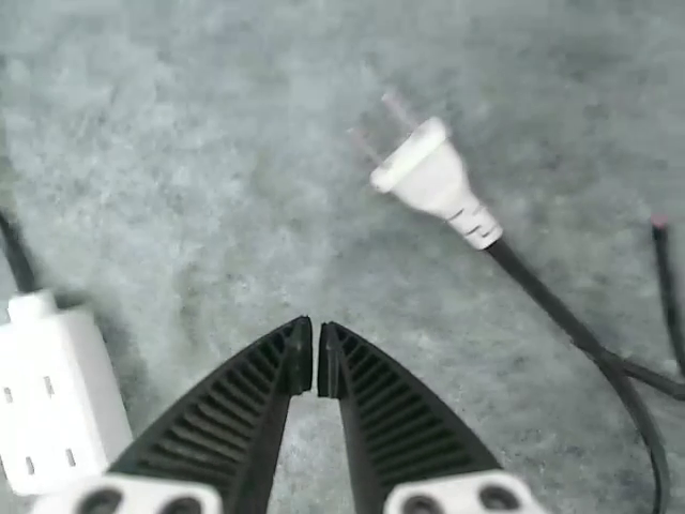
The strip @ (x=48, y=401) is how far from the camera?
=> 154 millimetres
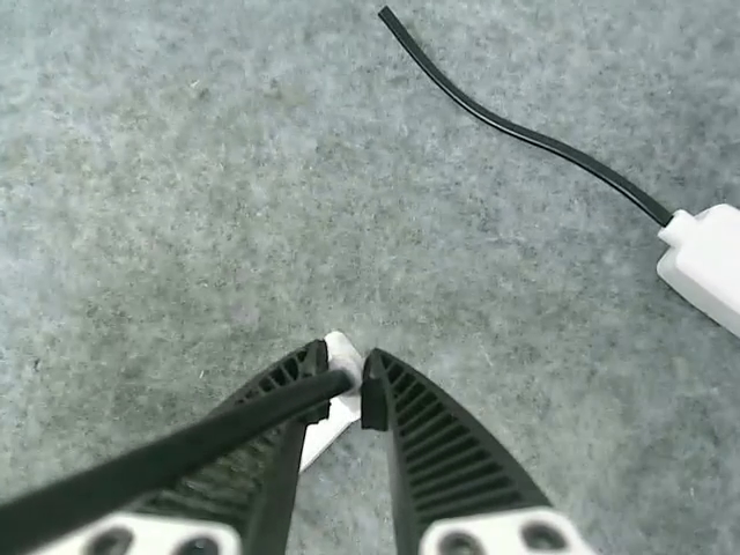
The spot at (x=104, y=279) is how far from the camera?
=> 206 millimetres
